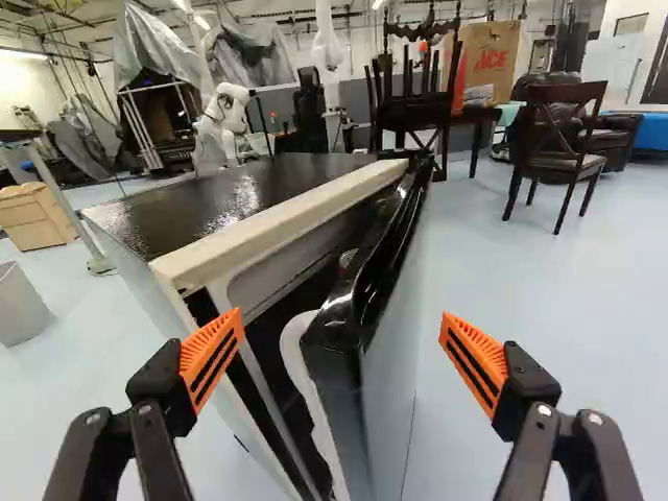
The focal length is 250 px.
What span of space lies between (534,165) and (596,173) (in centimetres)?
47.2

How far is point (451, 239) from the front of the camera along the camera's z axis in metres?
1.80

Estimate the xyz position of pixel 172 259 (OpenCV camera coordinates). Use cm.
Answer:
(-15.3, -0.1, 22.0)

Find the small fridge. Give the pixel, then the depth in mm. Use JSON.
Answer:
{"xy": [252, 205], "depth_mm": 330}

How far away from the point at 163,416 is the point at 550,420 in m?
0.15

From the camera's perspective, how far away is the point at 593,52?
468.1 cm

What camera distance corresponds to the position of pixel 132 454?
0.342 ft

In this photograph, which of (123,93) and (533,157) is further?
(123,93)

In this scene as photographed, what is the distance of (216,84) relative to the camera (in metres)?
3.09

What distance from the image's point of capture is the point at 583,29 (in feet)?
9.57

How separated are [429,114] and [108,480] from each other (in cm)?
228.5

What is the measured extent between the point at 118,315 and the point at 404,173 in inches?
70.19

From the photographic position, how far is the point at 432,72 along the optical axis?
6.700ft

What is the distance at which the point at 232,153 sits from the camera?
2.26 metres

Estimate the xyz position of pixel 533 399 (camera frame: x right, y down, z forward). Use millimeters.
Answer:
(81, 60, 106)

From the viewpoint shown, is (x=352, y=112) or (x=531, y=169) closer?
(x=531, y=169)

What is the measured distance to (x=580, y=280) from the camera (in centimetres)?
130.0

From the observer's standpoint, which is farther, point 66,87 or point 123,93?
point 66,87
